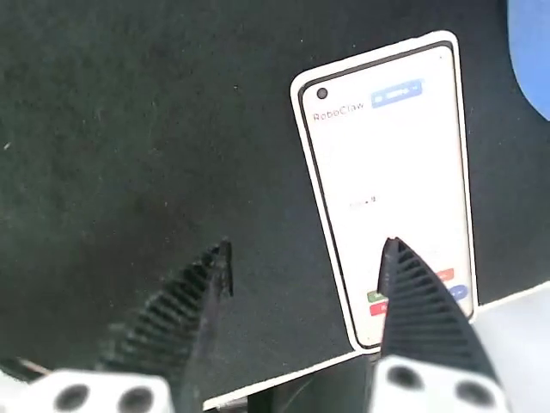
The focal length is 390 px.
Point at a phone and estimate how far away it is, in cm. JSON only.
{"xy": [392, 185], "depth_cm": 18.7}
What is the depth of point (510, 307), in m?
0.226
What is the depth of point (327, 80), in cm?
16.8
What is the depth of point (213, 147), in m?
0.177
